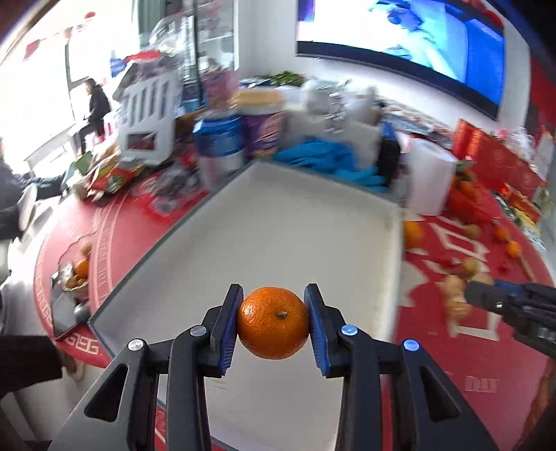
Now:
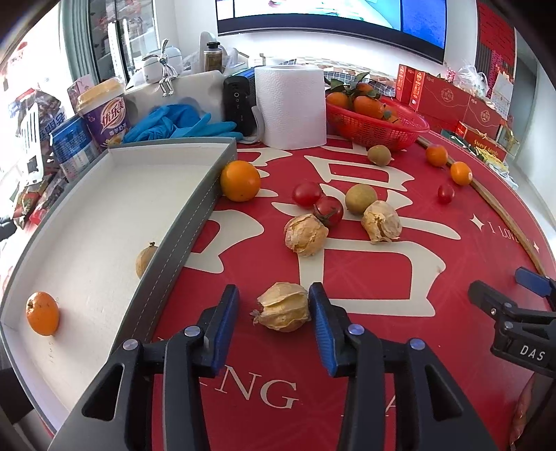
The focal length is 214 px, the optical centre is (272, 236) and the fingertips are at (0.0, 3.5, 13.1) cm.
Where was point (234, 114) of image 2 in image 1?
[384, 170]
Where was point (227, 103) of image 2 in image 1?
[380, 160]
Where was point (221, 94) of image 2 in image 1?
[378, 150]
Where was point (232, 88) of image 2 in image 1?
[388, 149]
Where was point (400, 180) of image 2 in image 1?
[483, 252]
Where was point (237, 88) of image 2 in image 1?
[393, 151]
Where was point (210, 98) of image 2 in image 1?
[368, 150]
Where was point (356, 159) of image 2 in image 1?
[457, 231]
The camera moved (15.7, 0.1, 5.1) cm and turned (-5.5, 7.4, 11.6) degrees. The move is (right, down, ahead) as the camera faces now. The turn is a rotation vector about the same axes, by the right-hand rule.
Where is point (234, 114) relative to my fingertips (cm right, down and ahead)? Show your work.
In image 1: (384, 170)
Lens distortion: too large to triangulate
Estimated depth: about 24.0 cm
Right of the camera: about -5.0 cm
Down from the camera: about -15.8 cm
From the fingertips = (right, down, depth) - fingertips = (-5.0, -15.8, 24.0) - (0.0, 3.5, 13.1) = (-5.0, -19.3, 10.9) cm
Would the fingertips close on that exact spot? no
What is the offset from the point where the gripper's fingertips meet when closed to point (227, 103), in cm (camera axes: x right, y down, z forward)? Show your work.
In image 1: (380, 160)
Lens distortion: too large to triangulate
Estimated depth: about 23.1 cm
Right of the camera: about -5.9 cm
Down from the camera: about -17.1 cm
From the fingertips = (right, down, depth) - fingertips = (-5.9, -17.1, 23.1) - (0.0, 3.5, 13.1) = (-5.9, -20.6, 10.0) cm
Would the fingertips close on that exact spot? no
